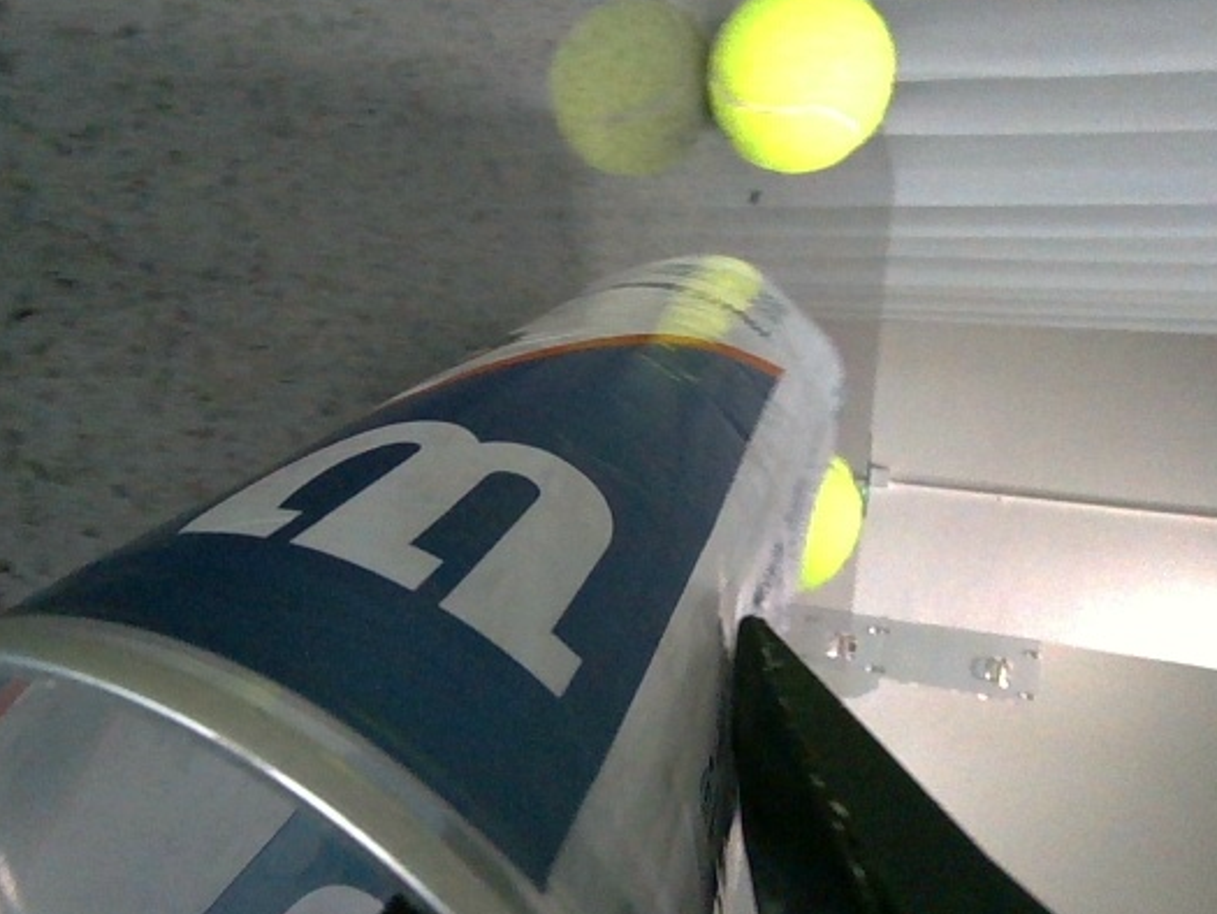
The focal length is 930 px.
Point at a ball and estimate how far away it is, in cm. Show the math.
Location: (803, 66)
Opposite edges: (746, 0), (856, 146)
Apparent size = sqrt((856 - 746)**2 + (146 - 0)**2) = 183 px
Physical size ~ 6.6 cm
Distance from the camera = focal length * physical size / apparent size = 930 * 6.6 / 183 = 33.5 cm
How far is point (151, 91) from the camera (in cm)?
11.9
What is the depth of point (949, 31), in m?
0.725
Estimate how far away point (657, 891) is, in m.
0.070
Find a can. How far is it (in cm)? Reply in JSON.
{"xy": [420, 669], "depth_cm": 6.7}
